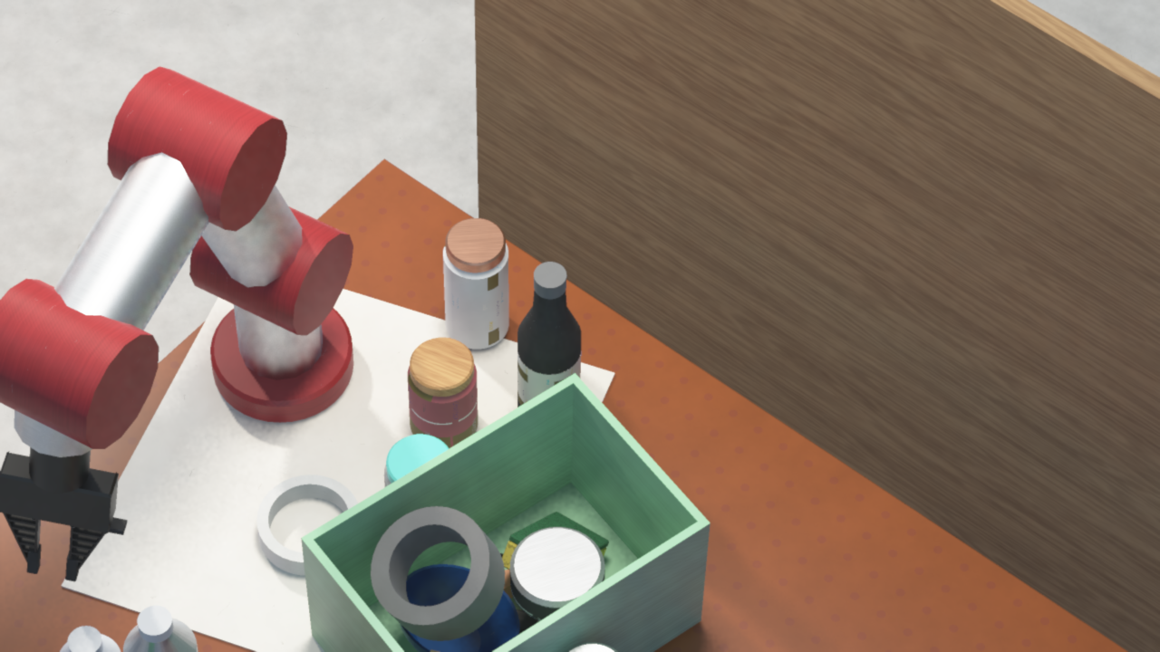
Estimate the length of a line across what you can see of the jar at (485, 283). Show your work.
Actual size ≈ 6.1 cm
Endpoints: (444, 284), (508, 283)
Size in the image = √((508 - 444)² + (284 - 283)²) = 64 px
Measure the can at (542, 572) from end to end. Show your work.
Actual size ≈ 8.8 cm
Endpoints: (512, 592), (593, 541)
Size in the image = √((593 - 512)² + (592 - 541)²) = 96 px
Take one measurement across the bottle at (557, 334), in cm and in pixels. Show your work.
Actual size ≈ 5.9 cm
Endpoints: (517, 334), (581, 334)
Size in the image = 581 - 517 = 64 px
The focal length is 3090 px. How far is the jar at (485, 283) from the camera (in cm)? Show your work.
Distance = focal length × actual size / size in the image = 3090 × 6.1 / 64 = 294.5 cm
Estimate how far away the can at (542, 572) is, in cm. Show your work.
Distance = focal length × actual size / size in the image = 3090 × 8.8 / 96 = 283.3 cm
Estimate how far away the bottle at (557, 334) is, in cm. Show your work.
Distance = focal length × actual size / size in the image = 3090 × 5.9 / 64 = 284.9 cm
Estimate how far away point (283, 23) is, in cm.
424.1
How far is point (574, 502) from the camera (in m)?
2.94
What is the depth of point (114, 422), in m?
2.55
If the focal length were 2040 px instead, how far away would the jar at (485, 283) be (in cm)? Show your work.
Distance = focal length × actual size / size in the image = 2040 × 6.1 / 64 = 194.4 cm
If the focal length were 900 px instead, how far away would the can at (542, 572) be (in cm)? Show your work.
Distance = focal length × actual size / size in the image = 900 × 8.8 / 96 = 82.5 cm
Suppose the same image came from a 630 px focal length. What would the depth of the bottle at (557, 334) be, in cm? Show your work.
Distance = focal length × actual size / size in the image = 630 × 5.9 / 64 = 58.1 cm
